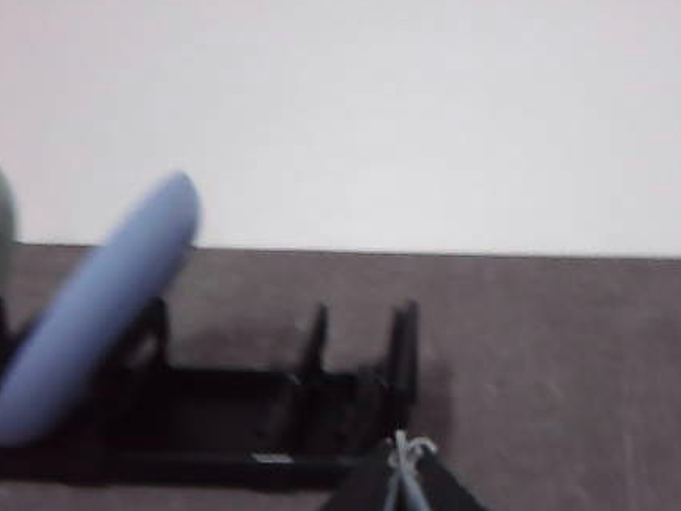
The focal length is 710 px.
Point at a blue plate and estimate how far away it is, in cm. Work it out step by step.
Pixel: (131, 270)
Edge pixels: (60, 290), (118, 335)
Size in pixels = √((118 - 60)² + (335 - 290)²) = 73 px
Physical size ≈ 4.1 cm
Depth = focal length × physical size / size in pixels = 710 × 4.1 / 73 = 39.9 cm
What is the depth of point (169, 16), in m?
0.71
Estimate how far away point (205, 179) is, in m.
0.78
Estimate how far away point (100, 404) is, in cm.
43.0
